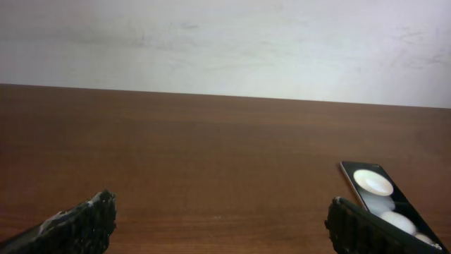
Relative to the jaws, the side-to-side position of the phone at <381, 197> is 0.230 m to the right.
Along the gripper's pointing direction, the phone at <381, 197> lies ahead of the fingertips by 0.185 m.
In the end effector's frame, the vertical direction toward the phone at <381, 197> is down.
